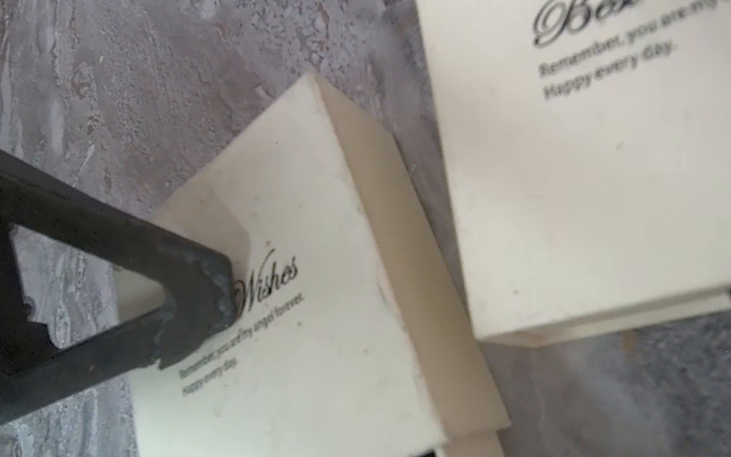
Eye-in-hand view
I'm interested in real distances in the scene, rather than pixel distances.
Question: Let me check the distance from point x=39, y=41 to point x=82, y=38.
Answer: 4.9 centimeters

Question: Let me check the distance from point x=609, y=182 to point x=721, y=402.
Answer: 4.8 centimeters

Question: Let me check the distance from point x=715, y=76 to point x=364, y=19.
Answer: 10.8 centimeters

